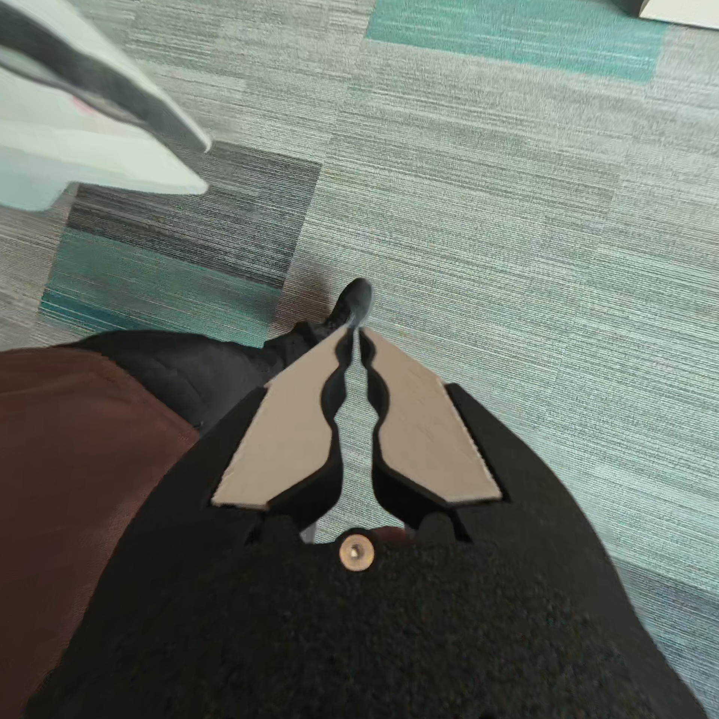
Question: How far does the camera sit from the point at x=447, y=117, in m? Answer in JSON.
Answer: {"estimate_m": 0.990}

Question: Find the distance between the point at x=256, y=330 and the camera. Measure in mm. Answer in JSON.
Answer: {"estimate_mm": 1042}

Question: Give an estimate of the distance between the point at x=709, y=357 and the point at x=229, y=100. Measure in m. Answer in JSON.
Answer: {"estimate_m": 1.752}

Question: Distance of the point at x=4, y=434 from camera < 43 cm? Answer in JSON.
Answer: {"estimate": true}

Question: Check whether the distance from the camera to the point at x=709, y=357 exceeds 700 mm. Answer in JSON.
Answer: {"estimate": true}

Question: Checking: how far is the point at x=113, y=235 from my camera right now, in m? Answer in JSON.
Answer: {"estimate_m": 1.129}

